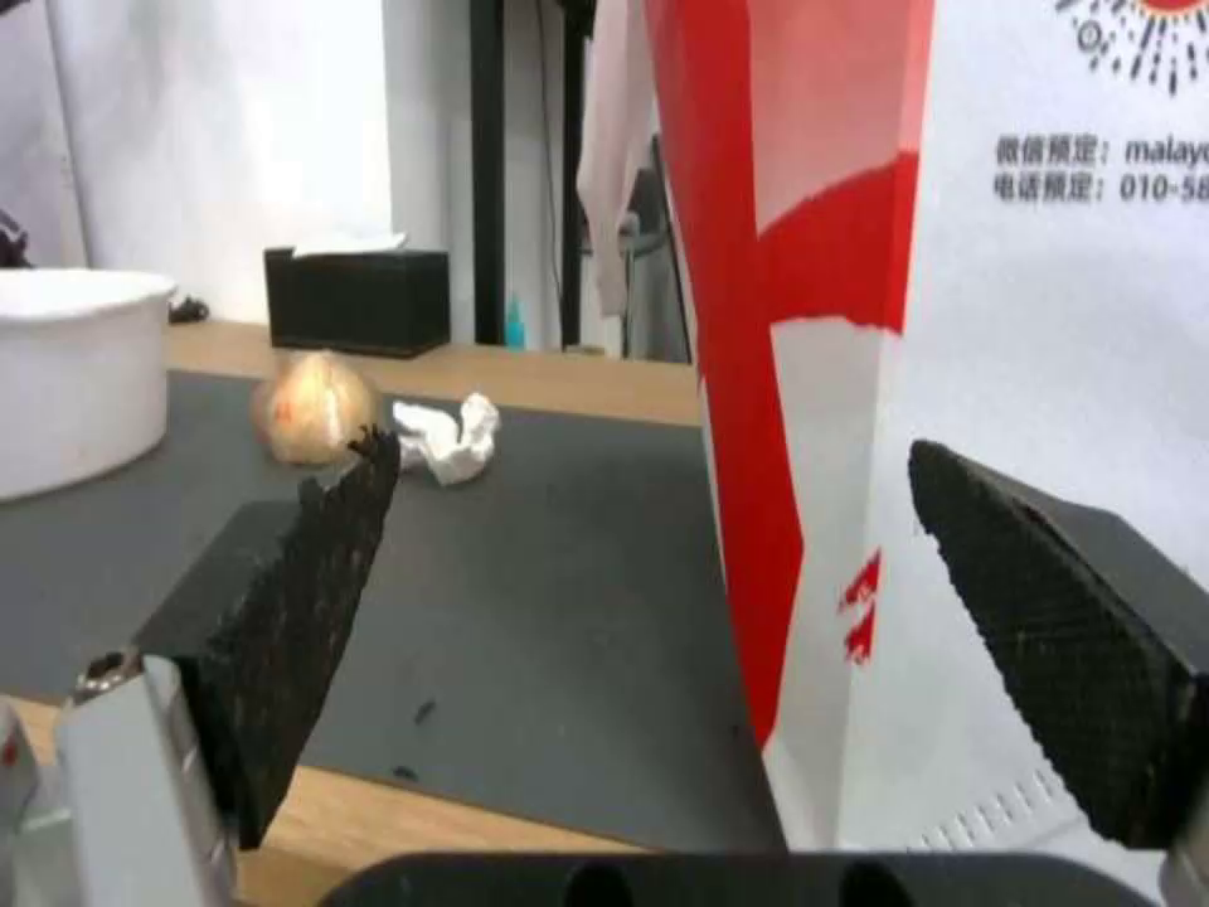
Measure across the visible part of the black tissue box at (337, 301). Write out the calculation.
Actual size ≈ 24.3 cm
Endpoints: (267, 301), (448, 303)
Size in pixels = sqrt((448 - 267)^2 + (303 - 301)^2) = 181 px
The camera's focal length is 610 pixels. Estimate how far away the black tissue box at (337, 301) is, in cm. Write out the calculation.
Distance from the camera = focal length * actual size / size in pixels = 610 * 24.3 / 181 = 81.9 cm
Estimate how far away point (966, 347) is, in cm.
14.8
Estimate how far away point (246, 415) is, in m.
0.55
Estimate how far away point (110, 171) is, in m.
0.98
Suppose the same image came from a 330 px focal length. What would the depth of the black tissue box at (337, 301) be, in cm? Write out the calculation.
Distance from the camera = focal length * actual size / size in pixels = 330 * 24.3 / 181 = 44.3 cm
